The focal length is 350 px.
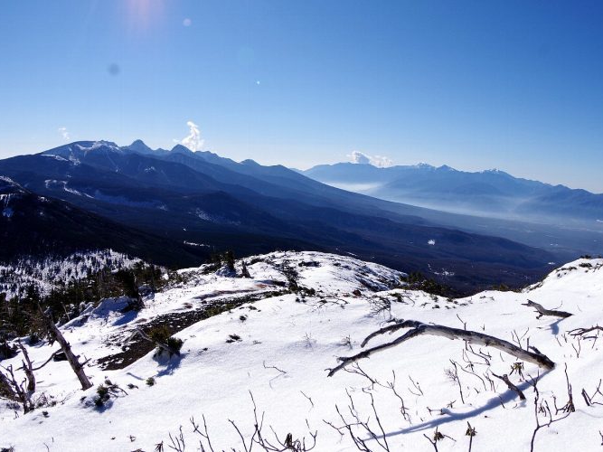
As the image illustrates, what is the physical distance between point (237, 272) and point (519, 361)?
44283 millimetres

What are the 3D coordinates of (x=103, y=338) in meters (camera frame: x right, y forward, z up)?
(-10.78, 20.73, -6.27)

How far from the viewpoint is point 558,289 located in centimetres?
1568

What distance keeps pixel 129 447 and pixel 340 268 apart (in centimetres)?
5683

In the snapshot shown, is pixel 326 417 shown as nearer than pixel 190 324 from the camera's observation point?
Yes

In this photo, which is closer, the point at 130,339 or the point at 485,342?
the point at 485,342

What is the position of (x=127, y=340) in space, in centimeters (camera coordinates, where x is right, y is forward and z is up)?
(-840, 1823, -564)

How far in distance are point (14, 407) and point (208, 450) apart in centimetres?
995

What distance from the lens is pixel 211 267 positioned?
202 feet

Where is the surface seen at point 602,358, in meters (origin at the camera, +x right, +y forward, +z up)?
(4.31, 4.60, -1.91)

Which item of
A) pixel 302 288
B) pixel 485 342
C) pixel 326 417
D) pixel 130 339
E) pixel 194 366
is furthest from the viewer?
pixel 302 288

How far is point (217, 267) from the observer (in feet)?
190

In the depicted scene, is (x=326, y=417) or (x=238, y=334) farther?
(x=238, y=334)

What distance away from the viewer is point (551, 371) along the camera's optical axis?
5.15 m

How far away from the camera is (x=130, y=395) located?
1017 cm

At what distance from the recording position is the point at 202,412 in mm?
8659

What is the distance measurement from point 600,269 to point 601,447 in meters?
18.8

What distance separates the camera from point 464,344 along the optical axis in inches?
336

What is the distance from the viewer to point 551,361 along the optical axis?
5278 mm

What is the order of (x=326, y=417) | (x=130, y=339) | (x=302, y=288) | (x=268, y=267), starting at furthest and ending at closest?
(x=268, y=267), (x=302, y=288), (x=130, y=339), (x=326, y=417)

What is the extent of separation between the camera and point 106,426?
348 inches

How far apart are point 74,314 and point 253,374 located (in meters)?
41.7

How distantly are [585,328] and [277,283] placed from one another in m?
32.3
